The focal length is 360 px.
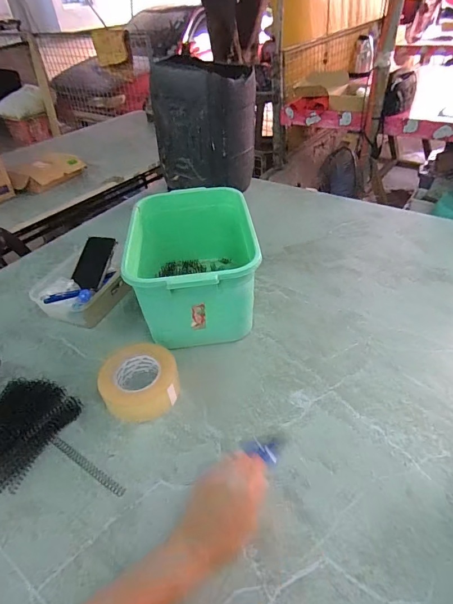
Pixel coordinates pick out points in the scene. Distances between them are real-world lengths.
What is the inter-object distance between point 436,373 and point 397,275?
0.935 ft

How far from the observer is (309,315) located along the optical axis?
30.09 inches

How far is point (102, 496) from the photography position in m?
0.517

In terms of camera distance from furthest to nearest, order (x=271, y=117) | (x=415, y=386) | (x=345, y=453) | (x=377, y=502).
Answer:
(x=271, y=117)
(x=415, y=386)
(x=345, y=453)
(x=377, y=502)

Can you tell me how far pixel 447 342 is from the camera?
682mm

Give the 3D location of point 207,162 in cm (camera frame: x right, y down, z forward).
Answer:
(-5.8, -42.7, 110.4)

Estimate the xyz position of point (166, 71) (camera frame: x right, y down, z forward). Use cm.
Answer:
(-17.2, -65.6, 102.2)

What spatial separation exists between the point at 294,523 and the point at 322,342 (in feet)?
1.086

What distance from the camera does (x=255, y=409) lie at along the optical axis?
1.975ft

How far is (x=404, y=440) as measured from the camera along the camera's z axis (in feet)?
1.780

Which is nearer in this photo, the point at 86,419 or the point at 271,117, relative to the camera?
the point at 86,419

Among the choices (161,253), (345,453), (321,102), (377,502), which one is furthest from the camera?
(321,102)

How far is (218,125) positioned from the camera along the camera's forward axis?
103.5 centimetres

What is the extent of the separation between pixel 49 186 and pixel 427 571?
6.522 feet

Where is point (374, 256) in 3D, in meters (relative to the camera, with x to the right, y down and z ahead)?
(0.374, -0.115, 0.911)

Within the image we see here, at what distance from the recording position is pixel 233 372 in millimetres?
658

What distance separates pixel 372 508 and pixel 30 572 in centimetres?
45.1

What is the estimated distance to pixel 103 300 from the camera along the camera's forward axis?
2.575ft

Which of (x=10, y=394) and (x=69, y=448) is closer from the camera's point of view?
(x=69, y=448)

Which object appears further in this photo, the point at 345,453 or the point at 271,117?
the point at 271,117

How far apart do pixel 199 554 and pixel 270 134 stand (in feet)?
8.465

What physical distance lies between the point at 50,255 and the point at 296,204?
783 mm

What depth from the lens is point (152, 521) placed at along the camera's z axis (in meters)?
0.489
